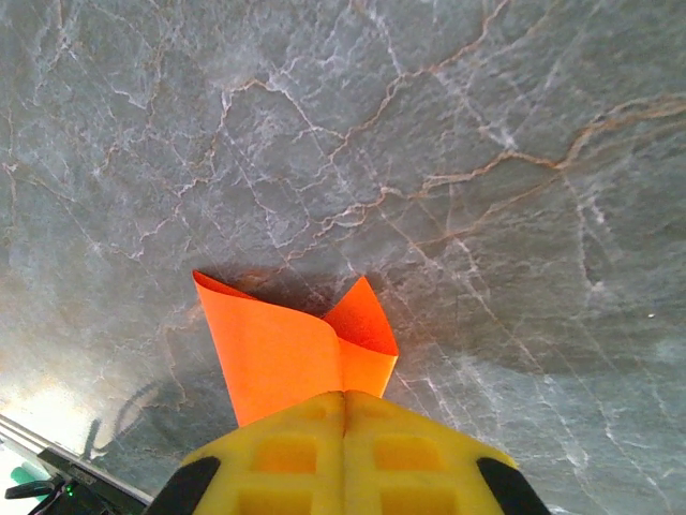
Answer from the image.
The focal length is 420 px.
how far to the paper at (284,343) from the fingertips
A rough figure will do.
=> About 4 cm
